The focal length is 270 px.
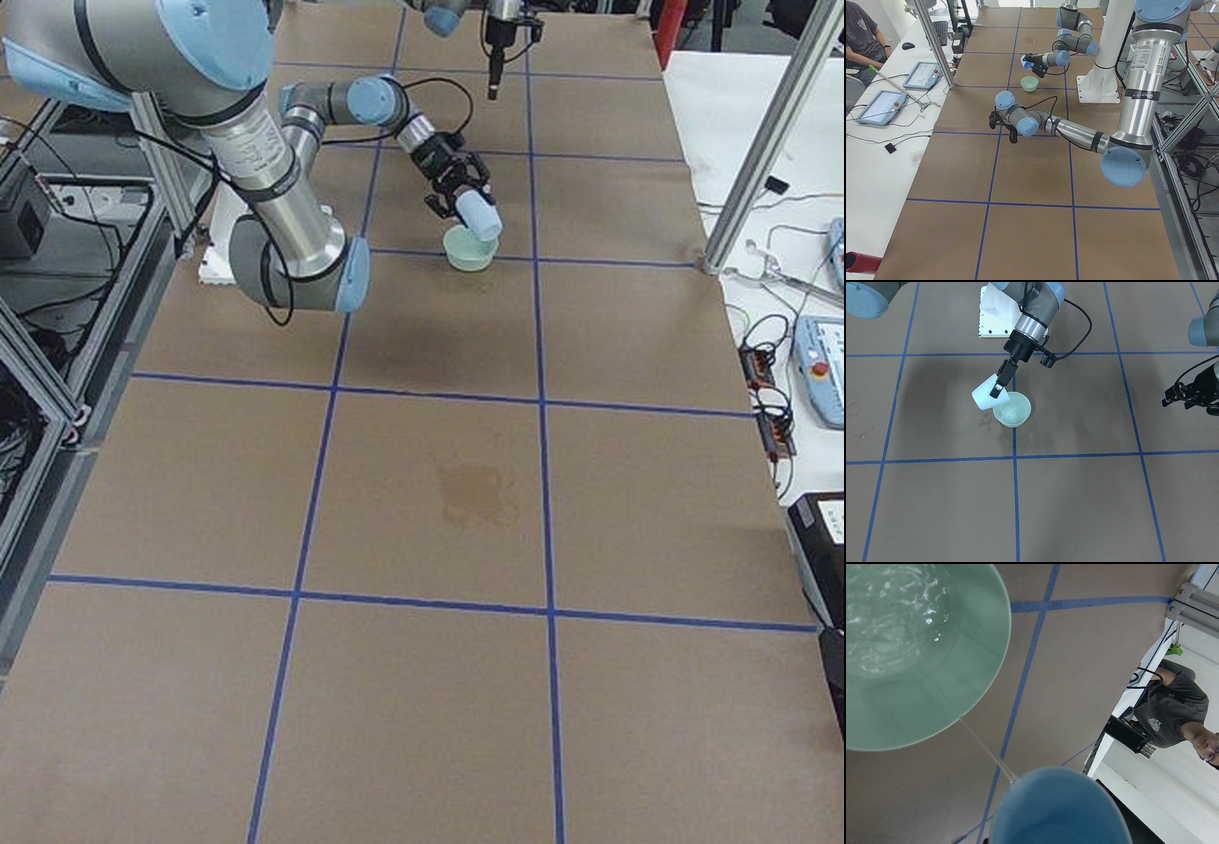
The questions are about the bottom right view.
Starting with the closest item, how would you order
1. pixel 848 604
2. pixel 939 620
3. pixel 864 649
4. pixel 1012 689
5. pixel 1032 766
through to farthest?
pixel 848 604 < pixel 864 649 < pixel 939 620 < pixel 1012 689 < pixel 1032 766

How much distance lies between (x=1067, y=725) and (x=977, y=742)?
9.05 inches

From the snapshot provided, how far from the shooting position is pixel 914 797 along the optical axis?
0.283 metres

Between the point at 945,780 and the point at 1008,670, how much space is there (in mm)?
147

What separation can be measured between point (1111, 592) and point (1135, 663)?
279 mm

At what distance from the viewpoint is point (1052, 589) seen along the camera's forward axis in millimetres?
259

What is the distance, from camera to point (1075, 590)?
28.7 centimetres

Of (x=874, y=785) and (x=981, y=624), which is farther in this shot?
(x=874, y=785)

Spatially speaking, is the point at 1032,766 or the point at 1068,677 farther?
the point at 1032,766

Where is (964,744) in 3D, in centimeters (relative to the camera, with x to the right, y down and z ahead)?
(-7.5, 4.7, 29.8)

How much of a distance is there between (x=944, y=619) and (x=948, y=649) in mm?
22

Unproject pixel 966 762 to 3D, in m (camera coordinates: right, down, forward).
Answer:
(-0.079, 0.071, 0.319)

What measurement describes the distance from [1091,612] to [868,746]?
0.930 feet

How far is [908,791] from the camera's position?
0.886 feet

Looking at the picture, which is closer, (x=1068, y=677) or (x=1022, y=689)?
(x=1022, y=689)

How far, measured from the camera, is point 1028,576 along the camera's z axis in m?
0.229

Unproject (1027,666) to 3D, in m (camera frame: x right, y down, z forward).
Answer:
(-0.006, -0.041, 0.302)

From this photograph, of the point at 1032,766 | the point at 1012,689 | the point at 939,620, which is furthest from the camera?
the point at 1032,766

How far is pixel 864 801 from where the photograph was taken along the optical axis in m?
0.233

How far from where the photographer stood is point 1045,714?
1.332ft

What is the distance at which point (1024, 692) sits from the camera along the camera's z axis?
0.328 metres

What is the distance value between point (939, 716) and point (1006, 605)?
0.090 meters

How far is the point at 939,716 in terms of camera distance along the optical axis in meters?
0.193
